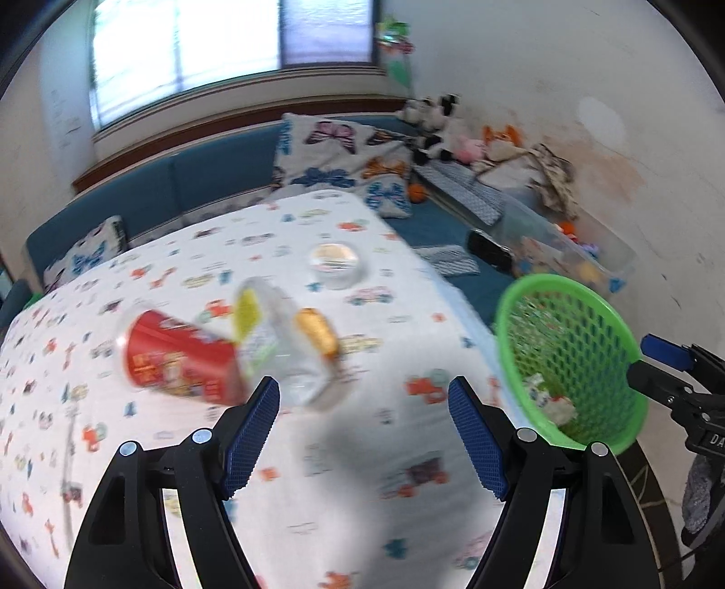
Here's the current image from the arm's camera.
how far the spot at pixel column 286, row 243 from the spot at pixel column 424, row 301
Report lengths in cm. Roughly 21.8cm in a straight line.
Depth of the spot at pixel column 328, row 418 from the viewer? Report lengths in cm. Depth: 22.1cm.
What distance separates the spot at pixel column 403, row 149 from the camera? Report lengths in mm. 1085mm.
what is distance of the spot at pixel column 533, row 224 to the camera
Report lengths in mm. About 647mm from the camera.
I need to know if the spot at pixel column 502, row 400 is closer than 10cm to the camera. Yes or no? No.
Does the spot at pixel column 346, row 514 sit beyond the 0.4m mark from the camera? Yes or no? No.
